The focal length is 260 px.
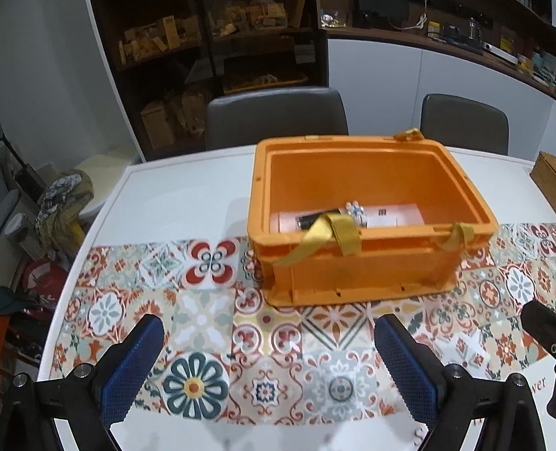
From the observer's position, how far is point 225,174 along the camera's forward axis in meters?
0.568

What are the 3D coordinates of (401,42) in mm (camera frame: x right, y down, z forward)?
(473, -705, 727)

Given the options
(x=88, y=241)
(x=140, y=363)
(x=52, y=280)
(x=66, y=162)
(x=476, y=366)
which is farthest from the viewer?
(x=66, y=162)

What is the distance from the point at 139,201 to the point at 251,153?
293 millimetres

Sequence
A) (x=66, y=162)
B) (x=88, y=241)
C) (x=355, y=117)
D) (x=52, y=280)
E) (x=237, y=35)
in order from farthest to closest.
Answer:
(x=66, y=162), (x=52, y=280), (x=355, y=117), (x=237, y=35), (x=88, y=241)

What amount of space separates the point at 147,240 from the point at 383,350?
0.465 meters

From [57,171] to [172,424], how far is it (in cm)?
197.9

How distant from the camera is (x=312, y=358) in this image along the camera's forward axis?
294mm

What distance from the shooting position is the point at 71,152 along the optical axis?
1.307 m

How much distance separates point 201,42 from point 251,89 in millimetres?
298

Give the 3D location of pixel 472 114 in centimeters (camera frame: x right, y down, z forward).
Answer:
(58.4, -34.4, 56.8)

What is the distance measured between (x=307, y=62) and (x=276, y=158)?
121.9 centimetres

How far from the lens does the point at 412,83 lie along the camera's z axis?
851mm

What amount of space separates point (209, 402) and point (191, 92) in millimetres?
1190

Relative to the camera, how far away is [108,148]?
1368 mm

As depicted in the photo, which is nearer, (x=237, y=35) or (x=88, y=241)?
(x=88, y=241)

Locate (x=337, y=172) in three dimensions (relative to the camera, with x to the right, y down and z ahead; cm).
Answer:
(9.2, -8.3, 39.0)

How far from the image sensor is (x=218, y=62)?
3.847 feet

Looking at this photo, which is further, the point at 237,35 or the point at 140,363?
the point at 237,35

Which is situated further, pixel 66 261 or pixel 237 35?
pixel 66 261

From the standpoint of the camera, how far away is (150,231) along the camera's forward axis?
1.551 ft

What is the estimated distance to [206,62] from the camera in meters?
1.521

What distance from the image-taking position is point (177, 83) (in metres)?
1.186
